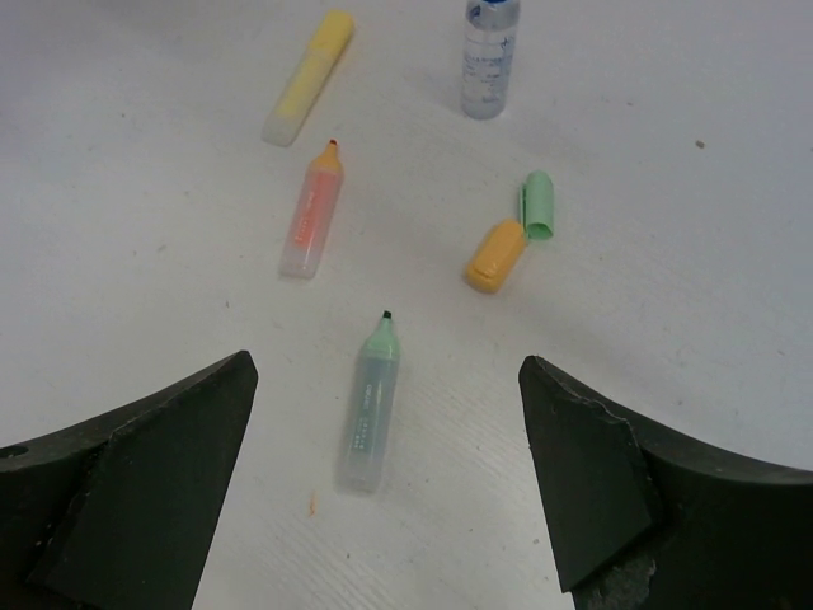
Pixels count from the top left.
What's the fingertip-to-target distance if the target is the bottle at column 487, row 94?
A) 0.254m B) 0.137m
A
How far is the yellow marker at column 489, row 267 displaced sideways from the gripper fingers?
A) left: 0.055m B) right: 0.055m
B
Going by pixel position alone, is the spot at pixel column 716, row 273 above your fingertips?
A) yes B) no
A
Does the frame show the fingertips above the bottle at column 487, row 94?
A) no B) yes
A
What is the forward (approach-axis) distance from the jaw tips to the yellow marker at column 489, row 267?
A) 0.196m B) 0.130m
B
